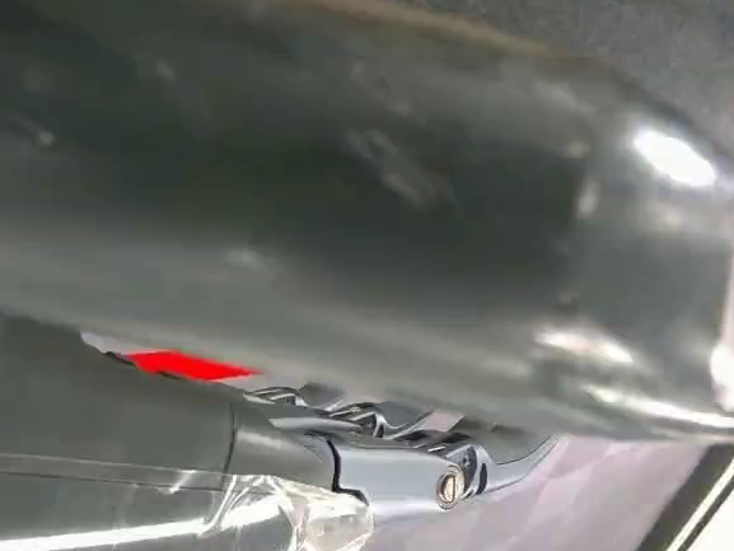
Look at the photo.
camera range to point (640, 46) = 1.71 m.
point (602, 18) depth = 1.58 m.
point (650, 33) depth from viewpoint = 1.71 m.
